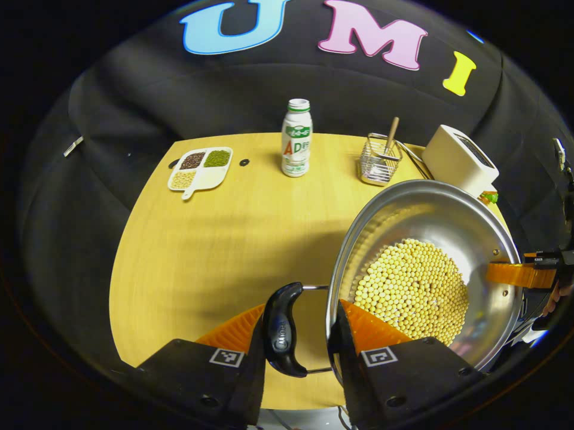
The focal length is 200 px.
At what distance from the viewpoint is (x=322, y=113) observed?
0.542 m

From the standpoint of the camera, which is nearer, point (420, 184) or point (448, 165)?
point (420, 184)

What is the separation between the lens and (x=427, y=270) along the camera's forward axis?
181 millimetres

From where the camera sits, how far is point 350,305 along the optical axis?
0.397 ft

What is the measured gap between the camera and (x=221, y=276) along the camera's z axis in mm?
305

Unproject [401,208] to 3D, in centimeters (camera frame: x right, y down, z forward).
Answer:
(11.9, -0.9, 17.4)

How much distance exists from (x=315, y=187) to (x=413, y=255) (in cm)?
27.8

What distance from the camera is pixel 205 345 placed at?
0.212 feet

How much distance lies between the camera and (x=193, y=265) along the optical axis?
315 mm

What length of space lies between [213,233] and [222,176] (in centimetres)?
16.1

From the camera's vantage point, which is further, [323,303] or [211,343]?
[323,303]

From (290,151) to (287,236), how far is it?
0.195m

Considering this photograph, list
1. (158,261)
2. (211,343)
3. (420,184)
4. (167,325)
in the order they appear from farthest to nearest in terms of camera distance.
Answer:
(158,261) > (167,325) > (420,184) > (211,343)

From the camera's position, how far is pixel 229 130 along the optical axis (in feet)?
1.889

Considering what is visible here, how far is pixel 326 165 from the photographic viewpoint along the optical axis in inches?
18.58

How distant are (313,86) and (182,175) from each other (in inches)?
18.77

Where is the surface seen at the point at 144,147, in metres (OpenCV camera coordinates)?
(-0.551, -0.295, 0.538)

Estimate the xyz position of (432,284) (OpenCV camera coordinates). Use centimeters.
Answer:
(17.5, 9.6, 16.8)

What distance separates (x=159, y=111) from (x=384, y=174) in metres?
0.709

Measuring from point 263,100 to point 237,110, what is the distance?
0.292 ft

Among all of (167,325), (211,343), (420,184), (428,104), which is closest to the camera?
(211,343)

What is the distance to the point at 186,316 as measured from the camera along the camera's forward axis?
25.5 cm

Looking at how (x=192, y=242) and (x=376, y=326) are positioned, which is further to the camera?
(x=192, y=242)
